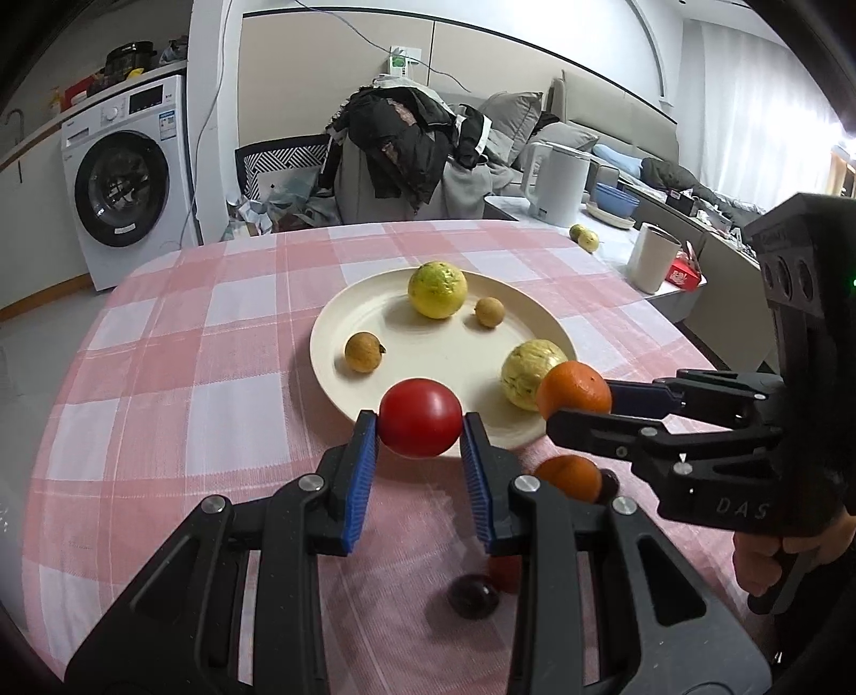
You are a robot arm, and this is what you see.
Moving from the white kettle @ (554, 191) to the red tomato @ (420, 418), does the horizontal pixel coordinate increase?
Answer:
No
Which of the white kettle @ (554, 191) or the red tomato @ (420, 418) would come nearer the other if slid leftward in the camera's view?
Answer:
The white kettle
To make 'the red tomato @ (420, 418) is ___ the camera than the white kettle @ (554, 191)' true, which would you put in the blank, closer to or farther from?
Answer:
Closer to
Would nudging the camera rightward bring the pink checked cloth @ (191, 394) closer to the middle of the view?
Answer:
No
